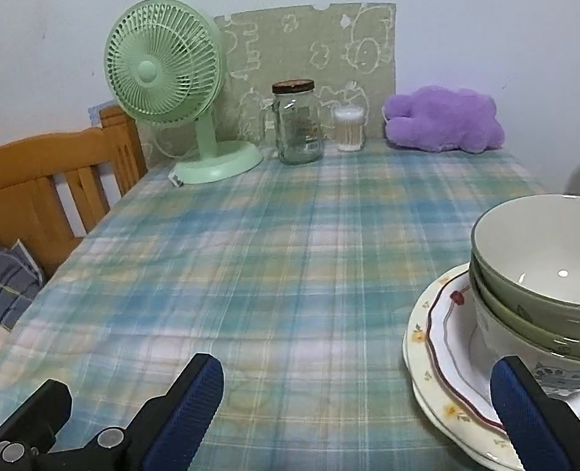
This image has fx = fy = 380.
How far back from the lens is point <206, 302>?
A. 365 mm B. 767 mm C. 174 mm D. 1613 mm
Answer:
A.
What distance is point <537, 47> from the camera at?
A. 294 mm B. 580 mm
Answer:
B.
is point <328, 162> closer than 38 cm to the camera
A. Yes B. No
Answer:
B.
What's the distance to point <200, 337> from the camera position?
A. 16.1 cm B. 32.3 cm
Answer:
B.
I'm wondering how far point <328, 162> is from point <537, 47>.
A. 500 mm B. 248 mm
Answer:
A.
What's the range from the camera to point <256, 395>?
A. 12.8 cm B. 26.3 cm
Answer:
B.
